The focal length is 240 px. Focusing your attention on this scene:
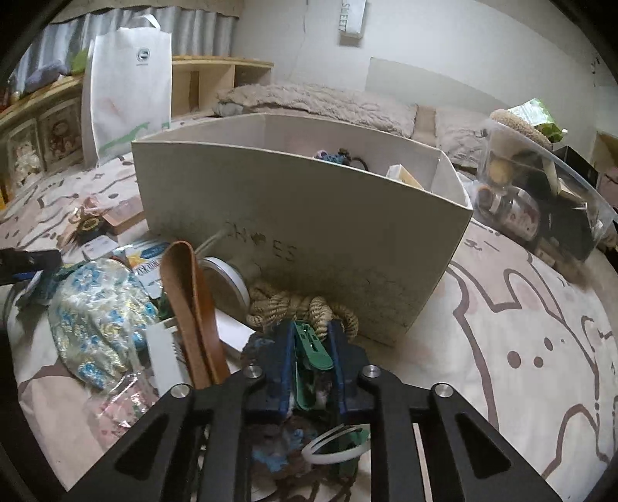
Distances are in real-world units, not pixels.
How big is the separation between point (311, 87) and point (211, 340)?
100.8 cm

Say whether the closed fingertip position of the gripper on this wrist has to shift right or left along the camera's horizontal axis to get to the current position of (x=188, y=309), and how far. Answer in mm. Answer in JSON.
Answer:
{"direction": "left", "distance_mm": 63}

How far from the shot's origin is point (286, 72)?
3.397ft

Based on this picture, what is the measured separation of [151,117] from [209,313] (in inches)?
26.19

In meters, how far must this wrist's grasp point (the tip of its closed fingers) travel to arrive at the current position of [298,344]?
0.02

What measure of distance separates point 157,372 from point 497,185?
56.8cm

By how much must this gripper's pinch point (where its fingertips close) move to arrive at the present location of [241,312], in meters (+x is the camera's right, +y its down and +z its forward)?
(-0.047, -0.005, 0.023)

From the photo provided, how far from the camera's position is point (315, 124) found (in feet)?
1.11

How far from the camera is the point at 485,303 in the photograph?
212 millimetres

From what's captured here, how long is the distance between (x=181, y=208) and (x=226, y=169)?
0.252 ft

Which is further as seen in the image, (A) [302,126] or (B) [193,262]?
(A) [302,126]

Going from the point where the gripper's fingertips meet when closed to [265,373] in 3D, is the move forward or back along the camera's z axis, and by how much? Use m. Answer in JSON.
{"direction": "back", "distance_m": 0.052}

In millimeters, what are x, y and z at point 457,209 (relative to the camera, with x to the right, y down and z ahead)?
(70, -27, 96)

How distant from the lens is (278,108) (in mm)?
767

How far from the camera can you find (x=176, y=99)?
849 mm

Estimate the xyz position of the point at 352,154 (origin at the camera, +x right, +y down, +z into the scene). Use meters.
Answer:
(0.065, -0.174, 0.342)

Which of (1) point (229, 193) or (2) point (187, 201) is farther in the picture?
(2) point (187, 201)

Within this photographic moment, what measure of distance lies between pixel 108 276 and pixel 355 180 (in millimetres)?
189

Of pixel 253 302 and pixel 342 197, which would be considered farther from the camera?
pixel 253 302

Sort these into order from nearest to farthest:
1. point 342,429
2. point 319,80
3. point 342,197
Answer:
point 342,429
point 342,197
point 319,80

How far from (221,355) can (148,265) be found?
4.37 inches

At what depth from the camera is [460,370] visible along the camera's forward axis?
0.489 ft

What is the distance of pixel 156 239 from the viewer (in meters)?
0.20

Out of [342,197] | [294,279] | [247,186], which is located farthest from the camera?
[294,279]

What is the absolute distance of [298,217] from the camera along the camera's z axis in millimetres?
138

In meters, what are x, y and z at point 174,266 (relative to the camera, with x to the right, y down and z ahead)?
(-0.080, 0.000, 0.123)

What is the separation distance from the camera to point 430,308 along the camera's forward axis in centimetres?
20.0
